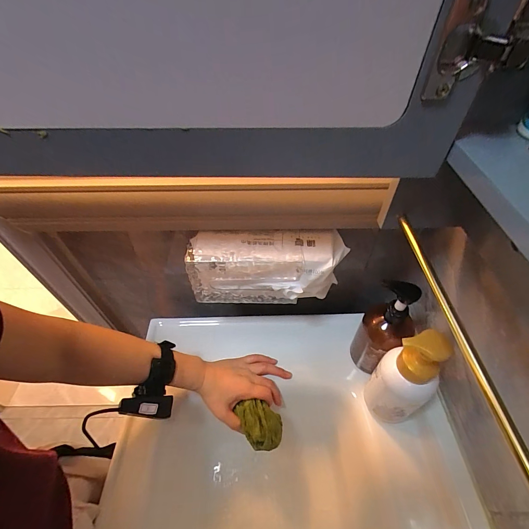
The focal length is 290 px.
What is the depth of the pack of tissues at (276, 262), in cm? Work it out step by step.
Edges: (184, 256), (348, 253)
Physical span ≈ 26.4 cm
Apparent span = √((348 - 184)² + (256 - 253)²) = 164 px
Distance from the camera = focal length · physical span / apparent span = 290 · 26.4 / 164 = 46.7 cm
